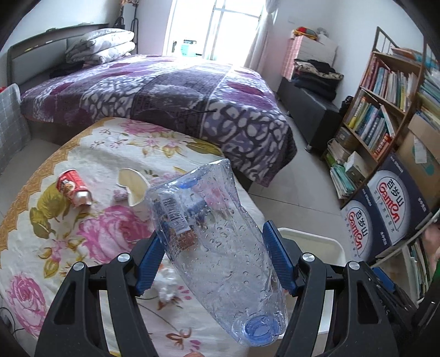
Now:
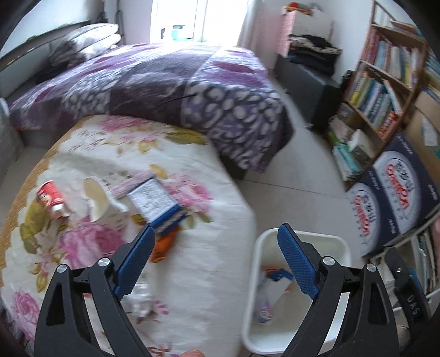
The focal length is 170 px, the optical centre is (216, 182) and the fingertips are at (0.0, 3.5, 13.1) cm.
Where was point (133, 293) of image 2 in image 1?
[162, 276]
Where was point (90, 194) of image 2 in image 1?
[126, 183]
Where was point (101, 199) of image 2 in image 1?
[139, 188]
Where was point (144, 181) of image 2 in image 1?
[171, 180]
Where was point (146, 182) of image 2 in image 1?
[173, 181]
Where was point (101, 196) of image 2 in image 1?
[140, 186]
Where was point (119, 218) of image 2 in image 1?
[149, 209]
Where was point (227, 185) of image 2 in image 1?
[241, 191]
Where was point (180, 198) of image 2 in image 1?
[203, 198]
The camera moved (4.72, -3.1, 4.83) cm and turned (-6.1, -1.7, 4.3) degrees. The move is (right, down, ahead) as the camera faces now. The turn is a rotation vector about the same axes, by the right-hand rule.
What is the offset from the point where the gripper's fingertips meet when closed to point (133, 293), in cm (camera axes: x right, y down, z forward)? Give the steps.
Same point in image 1: (162, 276)
Lens distortion: too large to triangulate
Depth ~ 18.4 cm
Right of the camera ~ -11.9 cm
Down from the camera ~ 16.1 cm
Offset = (right, down, depth) - fingertips = (-11.9, 16.1, 18.4) - (0.0, 3.5, 13.1) = (-11.9, 12.6, 5.3) cm
Would closing now pinch that exact spot? no
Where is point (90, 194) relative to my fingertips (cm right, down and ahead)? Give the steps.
Same point in image 1: (126, 183)
Lens distortion: too large to triangulate
Depth ~ 19.2 cm
Right of the camera ~ -18.0 cm
Down from the camera ~ 1.8 cm
Offset = (right, down, depth) - fingertips = (-18.0, 1.8, 19.2) - (0.0, 3.5, 13.1) = (-18.0, -1.7, 6.1) cm
Would closing now pinch that exact spot? no
